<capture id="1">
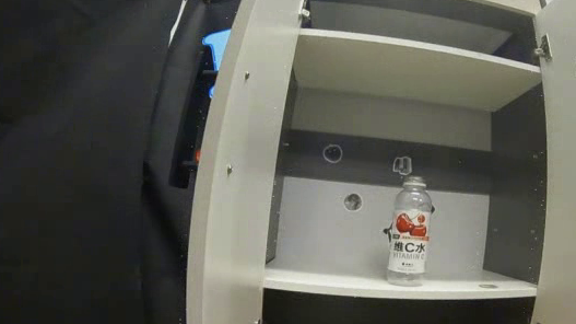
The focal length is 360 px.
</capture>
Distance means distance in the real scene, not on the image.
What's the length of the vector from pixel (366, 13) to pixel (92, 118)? 746mm
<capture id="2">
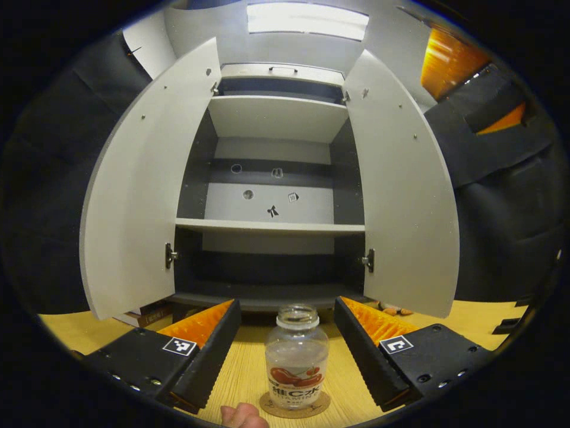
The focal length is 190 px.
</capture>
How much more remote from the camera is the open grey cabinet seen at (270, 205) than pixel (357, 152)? 214mm
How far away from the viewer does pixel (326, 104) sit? 510mm
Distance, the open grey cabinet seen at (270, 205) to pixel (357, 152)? 368mm
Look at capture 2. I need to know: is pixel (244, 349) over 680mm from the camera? no
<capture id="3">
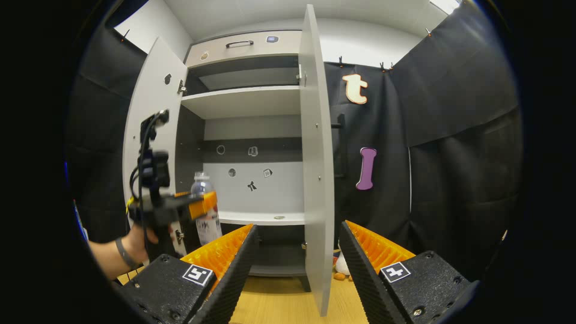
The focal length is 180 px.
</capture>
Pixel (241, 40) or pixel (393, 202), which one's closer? pixel (241, 40)
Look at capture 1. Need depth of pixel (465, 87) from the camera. 631mm
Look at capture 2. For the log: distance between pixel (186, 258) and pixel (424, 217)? 555mm
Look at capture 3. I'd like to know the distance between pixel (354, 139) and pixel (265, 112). 612mm
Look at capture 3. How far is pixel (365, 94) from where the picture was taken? 1107mm
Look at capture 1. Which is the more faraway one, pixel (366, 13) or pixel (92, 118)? pixel (92, 118)
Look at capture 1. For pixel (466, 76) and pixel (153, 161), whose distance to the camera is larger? pixel (153, 161)
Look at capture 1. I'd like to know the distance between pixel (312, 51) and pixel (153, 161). 715mm
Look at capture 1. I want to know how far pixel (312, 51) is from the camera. 605mm
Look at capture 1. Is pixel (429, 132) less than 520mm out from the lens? no
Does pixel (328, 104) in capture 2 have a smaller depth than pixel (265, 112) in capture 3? yes
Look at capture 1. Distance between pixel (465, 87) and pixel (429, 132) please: 155mm
